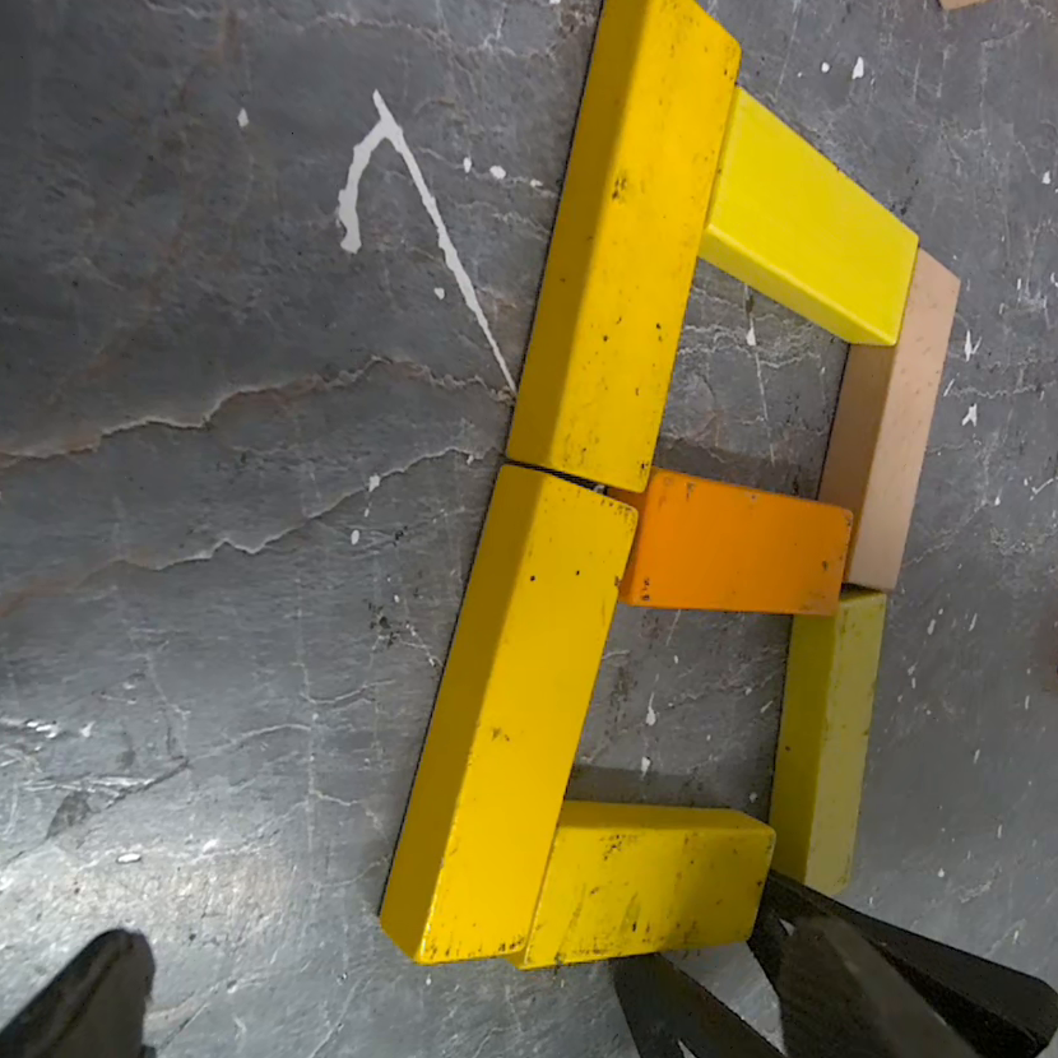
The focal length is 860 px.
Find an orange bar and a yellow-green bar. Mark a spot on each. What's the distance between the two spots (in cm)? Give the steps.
Orange bar: at (733, 551), depth ≈ 20.3 cm
Yellow-green bar: at (801, 232), depth ≈ 20.0 cm
Difference across the image ≈ 7.1 cm
Depth difference = 20.3 - 20.0 = 0.3 cm
Distance = √(difference across the image² + depth difference²) = √(7.1² + 0.3²) = 7.1 cm
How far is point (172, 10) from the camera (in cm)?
12.3
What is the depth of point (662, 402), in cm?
17.8
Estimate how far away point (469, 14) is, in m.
0.153
